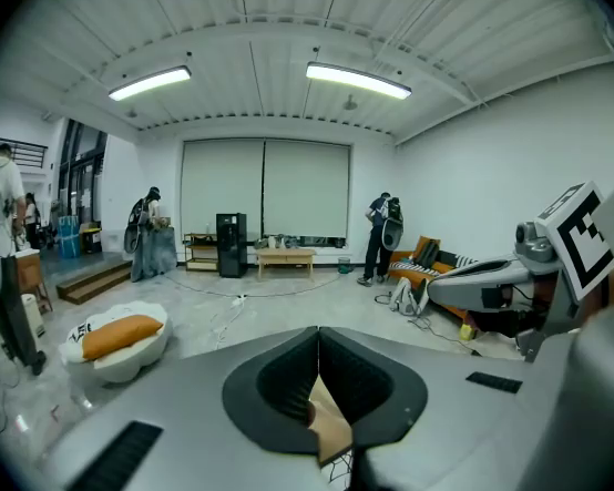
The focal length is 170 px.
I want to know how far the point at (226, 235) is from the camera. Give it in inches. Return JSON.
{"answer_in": 102.4}
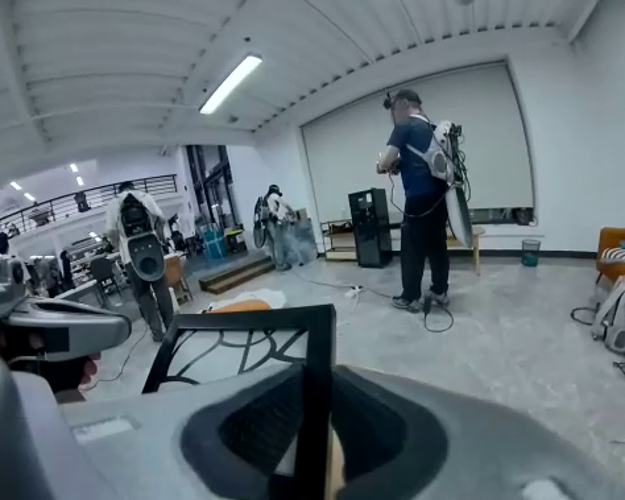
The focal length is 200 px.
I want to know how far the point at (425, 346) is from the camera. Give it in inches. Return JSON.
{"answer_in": 43.9}
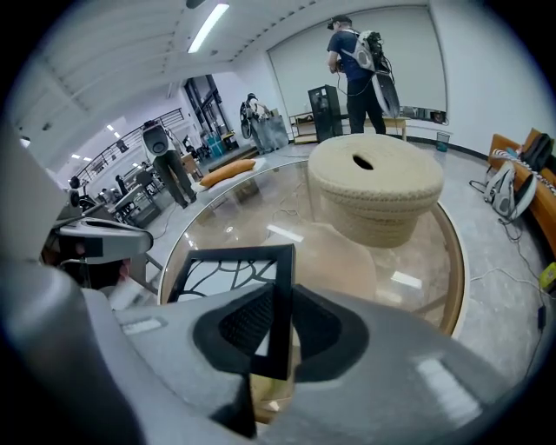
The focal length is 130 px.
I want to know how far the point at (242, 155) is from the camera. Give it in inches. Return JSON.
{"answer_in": 131.8}
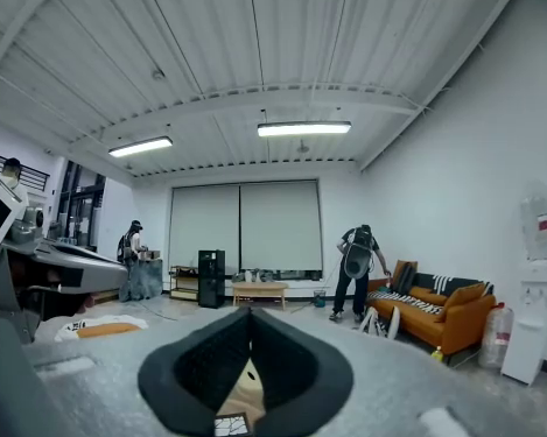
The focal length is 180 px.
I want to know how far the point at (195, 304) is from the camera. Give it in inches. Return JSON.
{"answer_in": 117.2}
